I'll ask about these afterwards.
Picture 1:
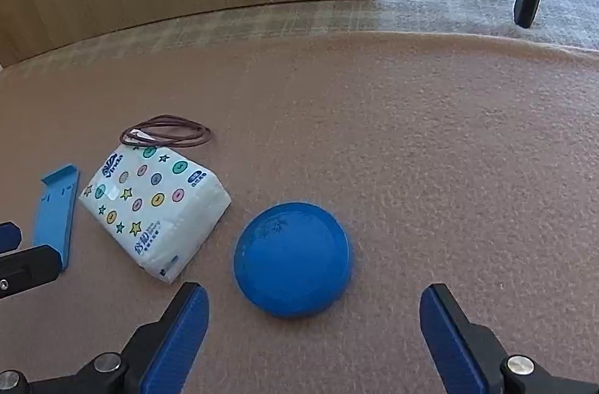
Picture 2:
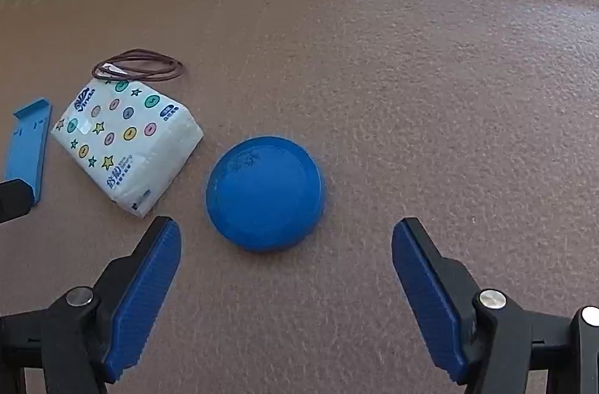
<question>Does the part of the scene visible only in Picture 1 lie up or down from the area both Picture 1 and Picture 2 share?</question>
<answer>Up.</answer>
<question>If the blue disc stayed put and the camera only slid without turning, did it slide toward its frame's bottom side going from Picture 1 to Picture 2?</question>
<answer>Yes.</answer>
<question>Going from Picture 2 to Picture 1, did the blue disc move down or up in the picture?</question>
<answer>Down.</answer>
